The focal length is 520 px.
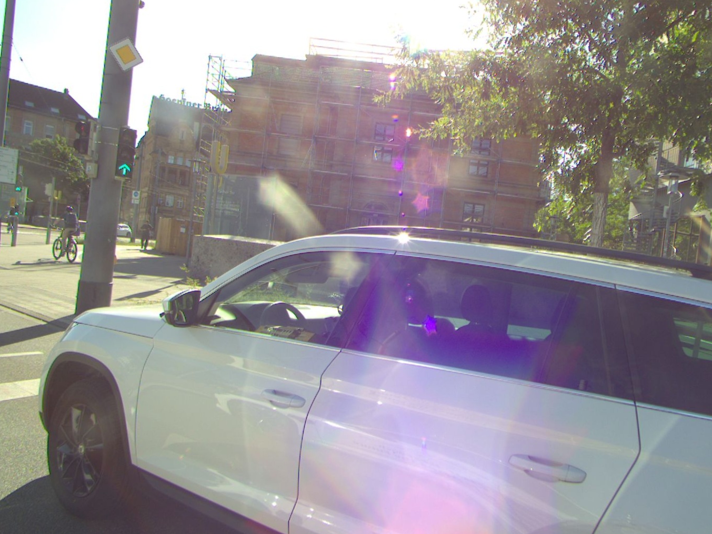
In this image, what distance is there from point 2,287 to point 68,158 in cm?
7217

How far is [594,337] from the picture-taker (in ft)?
5.63

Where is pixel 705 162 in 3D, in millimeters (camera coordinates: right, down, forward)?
(2843, -816, 3980)

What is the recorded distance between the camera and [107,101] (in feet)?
30.1

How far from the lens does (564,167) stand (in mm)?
5464

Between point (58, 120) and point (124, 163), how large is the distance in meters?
85.2

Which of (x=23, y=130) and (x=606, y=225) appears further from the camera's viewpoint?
(x=23, y=130)

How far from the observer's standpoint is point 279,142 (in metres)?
34.1

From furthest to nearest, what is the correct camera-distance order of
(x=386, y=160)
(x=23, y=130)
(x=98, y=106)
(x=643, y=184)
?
1. (x=23, y=130)
2. (x=386, y=160)
3. (x=98, y=106)
4. (x=643, y=184)

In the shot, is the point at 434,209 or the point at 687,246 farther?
the point at 687,246

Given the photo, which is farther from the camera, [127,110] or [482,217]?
[482,217]

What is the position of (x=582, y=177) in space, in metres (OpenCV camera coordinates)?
(2.06, -0.78, 4.54)

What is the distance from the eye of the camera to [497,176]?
31.6 metres

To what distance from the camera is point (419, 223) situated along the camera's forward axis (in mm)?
32125

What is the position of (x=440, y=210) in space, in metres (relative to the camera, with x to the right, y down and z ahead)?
(5.45, -3.48, 32.73)

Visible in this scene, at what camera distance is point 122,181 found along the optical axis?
921 centimetres

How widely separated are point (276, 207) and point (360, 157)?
375 inches

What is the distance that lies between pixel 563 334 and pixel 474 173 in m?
30.8

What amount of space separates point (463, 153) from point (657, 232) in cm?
2671

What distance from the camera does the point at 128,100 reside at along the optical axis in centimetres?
939

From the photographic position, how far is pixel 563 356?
9.38 feet

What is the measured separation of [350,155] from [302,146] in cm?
336

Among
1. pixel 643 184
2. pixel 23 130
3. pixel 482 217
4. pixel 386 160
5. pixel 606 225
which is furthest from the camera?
pixel 23 130
